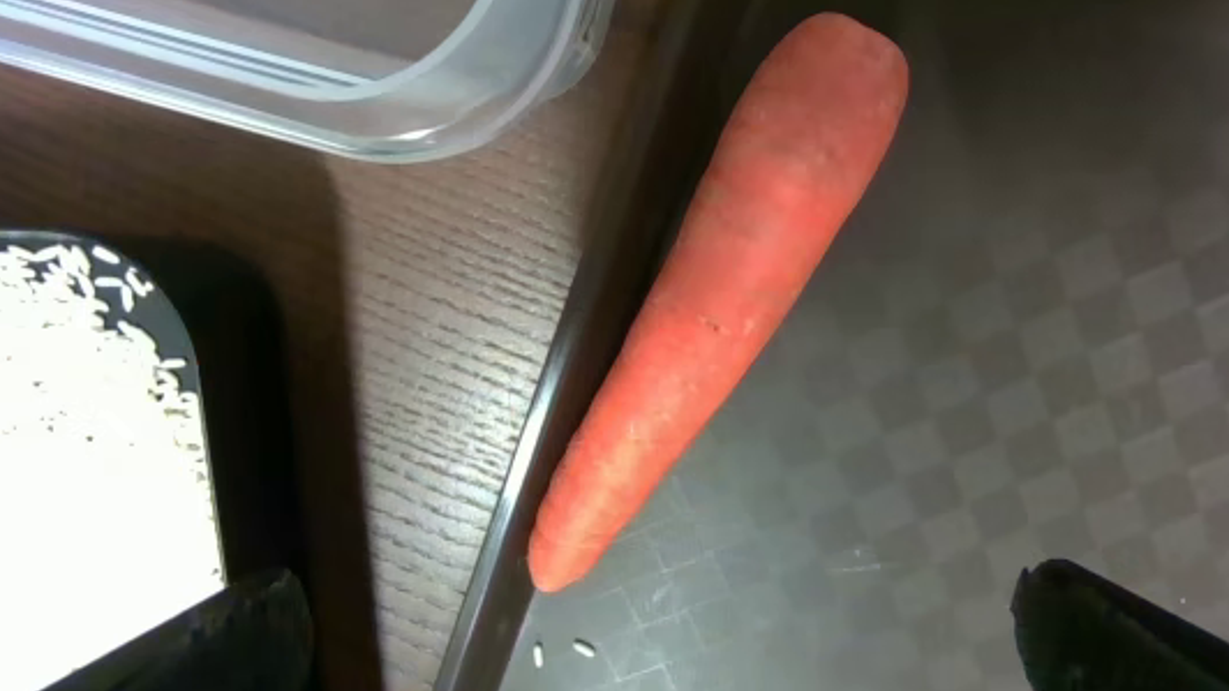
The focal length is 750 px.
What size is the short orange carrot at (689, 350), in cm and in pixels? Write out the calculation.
Physical size: about 13.5 cm
Opposite edges: (560, 589), (865, 29)
Apparent size = sqrt((865 - 560)^2 + (589 - 29)^2) = 638 px
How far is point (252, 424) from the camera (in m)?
0.161
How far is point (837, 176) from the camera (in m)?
0.137
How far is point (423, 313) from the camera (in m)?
0.179
